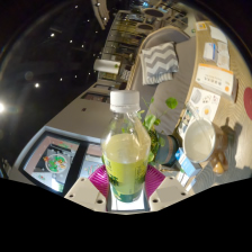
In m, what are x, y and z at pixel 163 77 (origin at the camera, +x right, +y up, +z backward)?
(0.392, 0.512, -0.896)

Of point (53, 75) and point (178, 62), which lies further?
point (53, 75)

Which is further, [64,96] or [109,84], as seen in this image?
[109,84]

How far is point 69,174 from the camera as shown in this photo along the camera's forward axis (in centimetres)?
101.7

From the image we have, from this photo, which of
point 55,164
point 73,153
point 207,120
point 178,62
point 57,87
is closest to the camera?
point 207,120

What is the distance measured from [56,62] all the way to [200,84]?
126.16 inches

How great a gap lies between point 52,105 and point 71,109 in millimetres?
605

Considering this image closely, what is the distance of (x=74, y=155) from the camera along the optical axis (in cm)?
135.1

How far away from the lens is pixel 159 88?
109.0 centimetres

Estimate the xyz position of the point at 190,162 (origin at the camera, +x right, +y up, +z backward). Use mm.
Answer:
(193, -112, -233)

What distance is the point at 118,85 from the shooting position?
5.47m

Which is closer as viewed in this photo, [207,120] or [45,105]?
[207,120]

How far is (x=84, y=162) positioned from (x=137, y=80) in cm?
140.6

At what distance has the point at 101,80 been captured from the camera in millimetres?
5670

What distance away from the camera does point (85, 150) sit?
1.54m

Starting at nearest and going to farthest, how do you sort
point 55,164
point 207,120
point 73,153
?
point 207,120, point 55,164, point 73,153

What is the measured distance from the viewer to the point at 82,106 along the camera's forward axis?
9.106ft

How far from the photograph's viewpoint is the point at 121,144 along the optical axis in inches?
3.40

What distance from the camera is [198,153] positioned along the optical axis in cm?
15.2

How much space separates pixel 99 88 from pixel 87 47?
2457 millimetres

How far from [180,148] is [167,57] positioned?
2.976 ft

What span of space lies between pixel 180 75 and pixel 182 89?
0.502ft

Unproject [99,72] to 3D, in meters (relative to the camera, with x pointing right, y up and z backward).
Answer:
(-1.723, 3.368, -5.445)
